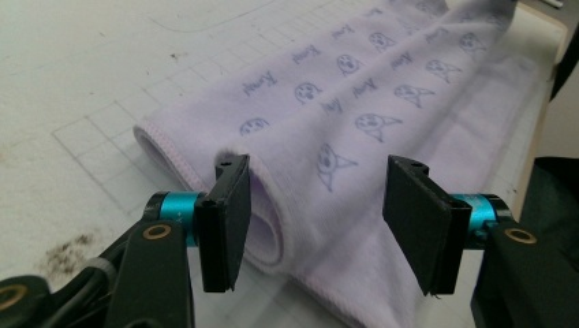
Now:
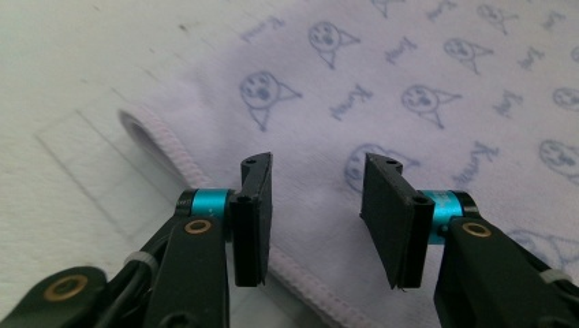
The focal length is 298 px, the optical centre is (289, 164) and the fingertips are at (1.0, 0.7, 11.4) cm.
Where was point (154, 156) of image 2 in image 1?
[151, 155]
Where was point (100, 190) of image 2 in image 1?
[105, 177]
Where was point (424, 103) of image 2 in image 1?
[371, 124]
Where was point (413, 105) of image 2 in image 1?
[362, 126]
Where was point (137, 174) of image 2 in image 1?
[134, 167]
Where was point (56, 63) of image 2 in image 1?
[68, 77]
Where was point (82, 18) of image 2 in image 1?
[90, 41]
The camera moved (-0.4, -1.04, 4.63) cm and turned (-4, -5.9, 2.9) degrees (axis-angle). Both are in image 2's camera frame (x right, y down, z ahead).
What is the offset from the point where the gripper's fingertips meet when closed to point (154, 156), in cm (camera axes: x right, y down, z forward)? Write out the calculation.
In image 1: (151, 155)
Lens distortion: small
With the camera's turn undone = (151, 155) rotated by (4, 5.9, -2.9) degrees = (185, 141)
Disparity in x = 185 - 154 = 31 px
Pixels from centre = 185 - 289 = -104 px
Depth = (focal length × move right - pixels from centre × move ahead) / disparity = (298 × (-0.4) - (-104) × 4.63) / 31 = (-119.2 - (-481.52)) / 31 = 362.32 / 31 = 11.7 cm
Right of the camera = (x - centre x) × depth / focal length = (154 - 289) × 11.7 / 298 = -5.3 cm
Down from the camera = (y - centre y) × depth / focal length = (156 - 164) × 11.7 / 298 = -0.3 cm
Offset = (right, down, depth) - fingertips = (-5.3, -0.3, 11.7) - (1.0, 0.7, 11.4) = (-6.3, -1.0, 0.3) cm
Is that point where the fingertips would close? no
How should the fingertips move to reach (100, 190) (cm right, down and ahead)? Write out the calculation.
In image 1: (105, 177)
Lens distortion: small
With the camera's turn undone = (105, 177) rotated by (4, 5.9, -2.9) degrees = (146, 164)
Disparity in x = 146 - 100 = 46 px
Pixels from centre = 146 - 289 = -143 px
Depth = (focal length × move right - pixels from centre × move ahead) / disparity = (298 × (-0.4) - (-143) × 4.63) / 46 = (-119.2 - (-662.09)) / 46 = 542.89 / 46 = 11.8 cm
Right of the camera = (x - centre x) × depth / focal length = (100 - 289) × 11.8 / 298 = -7.5 cm
Down from the camera = (y - centre y) × depth / focal length = (190 - 164) × 11.8 / 298 = 1.0 cm
Offset = (right, down, depth) - fingertips = (-7.5, 1.0, 11.8) - (1.0, 0.7, 11.4) = (-8.5, 0.3, 0.4) cm
Is that point where the fingertips would close? no
